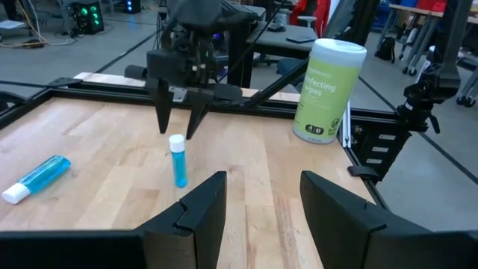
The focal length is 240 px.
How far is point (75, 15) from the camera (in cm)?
417.7
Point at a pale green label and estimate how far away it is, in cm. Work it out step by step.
Location: (329, 81)
Edges: (315, 140), (334, 65)
Size in pixels = sqrt((334 - 315)^2 + (140 - 65)^2) = 77 px
Actual size ≈ 17.0 cm
Distance from the camera = focal length * actual size / size in pixels = 240 * 17.0 / 77 = 53.0 cm
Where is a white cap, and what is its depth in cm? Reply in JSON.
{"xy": [17, 191], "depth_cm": 34.3}
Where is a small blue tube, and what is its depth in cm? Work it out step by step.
Location: (40, 178)
Edges: (30, 171), (42, 188)
Size in pixels = sqrt((42 - 30)^2 + (188 - 171)^2) = 21 px
Actual size ≈ 3.2 cm
Distance from the camera = focal length * actual size / size in pixels = 240 * 3.2 / 21 = 36.6 cm
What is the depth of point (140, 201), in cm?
37.7
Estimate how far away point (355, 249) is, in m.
0.064
